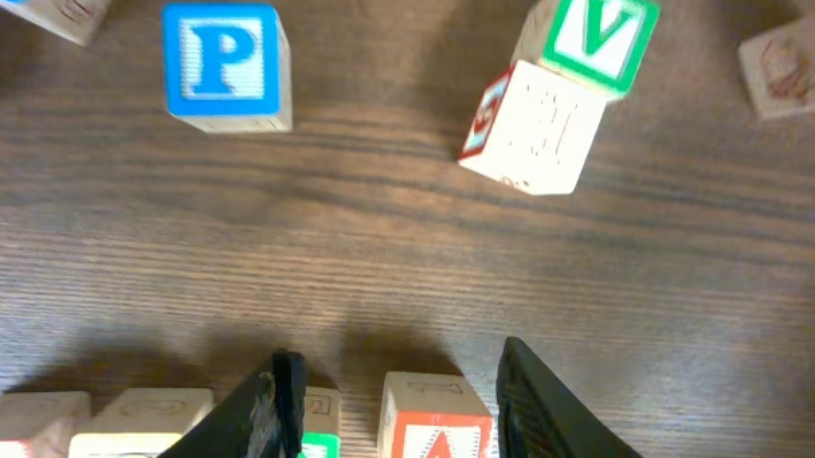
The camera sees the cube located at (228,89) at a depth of 0.121 m.
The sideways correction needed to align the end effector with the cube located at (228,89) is 0.043 m left.
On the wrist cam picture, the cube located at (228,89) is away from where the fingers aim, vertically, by 0.051 m up.
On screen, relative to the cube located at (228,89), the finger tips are lower.
